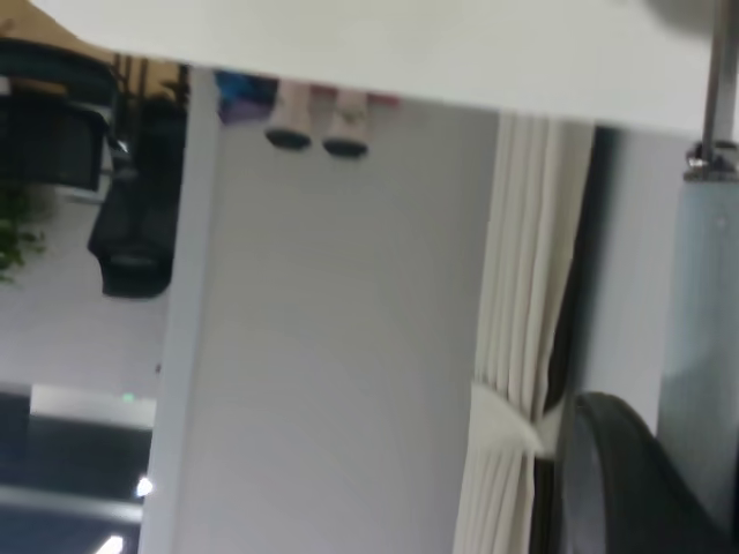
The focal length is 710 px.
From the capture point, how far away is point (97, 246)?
9.921 feet

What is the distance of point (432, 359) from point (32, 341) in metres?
3.04

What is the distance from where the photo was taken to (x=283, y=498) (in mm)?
1333

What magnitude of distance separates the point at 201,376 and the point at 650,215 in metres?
0.87

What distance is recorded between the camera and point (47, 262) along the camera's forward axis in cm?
372.1

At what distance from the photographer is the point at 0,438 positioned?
3.68m

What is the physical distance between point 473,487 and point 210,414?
1.716 ft

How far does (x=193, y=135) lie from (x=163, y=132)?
1.66m

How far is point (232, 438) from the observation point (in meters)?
1.35

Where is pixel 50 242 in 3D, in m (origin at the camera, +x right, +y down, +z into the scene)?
(-1.705, -0.221, 3.727)

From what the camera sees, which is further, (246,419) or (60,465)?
(60,465)

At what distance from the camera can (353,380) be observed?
4.383 ft

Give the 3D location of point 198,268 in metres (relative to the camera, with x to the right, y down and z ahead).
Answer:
(-0.349, -0.033, 1.380)

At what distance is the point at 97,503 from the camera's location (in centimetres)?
359.8

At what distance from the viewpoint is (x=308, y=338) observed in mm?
1349

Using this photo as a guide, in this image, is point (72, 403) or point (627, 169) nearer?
point (627, 169)

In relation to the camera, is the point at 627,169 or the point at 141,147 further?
the point at 141,147
